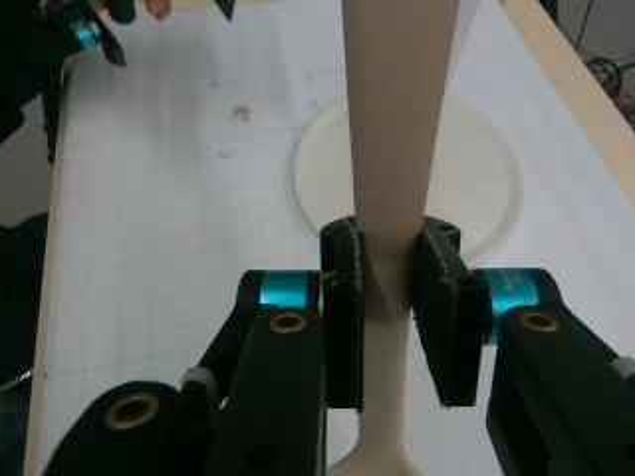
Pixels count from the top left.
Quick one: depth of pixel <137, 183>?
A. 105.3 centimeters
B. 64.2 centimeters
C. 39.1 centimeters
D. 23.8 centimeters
C
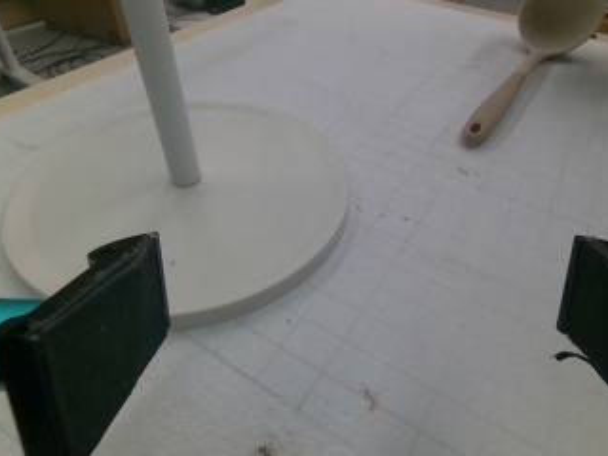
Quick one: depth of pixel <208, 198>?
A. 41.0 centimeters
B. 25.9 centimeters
B
